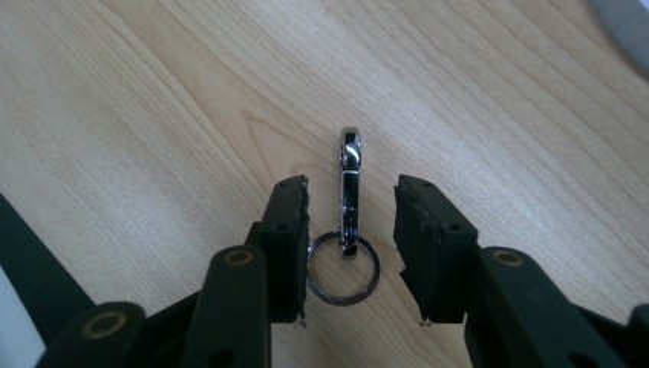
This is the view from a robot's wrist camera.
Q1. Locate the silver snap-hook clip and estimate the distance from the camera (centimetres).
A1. x=349, y=187, 12.2 centimeters

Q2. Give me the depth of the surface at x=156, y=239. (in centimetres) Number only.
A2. 13.7

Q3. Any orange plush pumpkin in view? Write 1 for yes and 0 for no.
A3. 0

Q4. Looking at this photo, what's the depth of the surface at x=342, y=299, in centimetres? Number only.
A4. 13.1

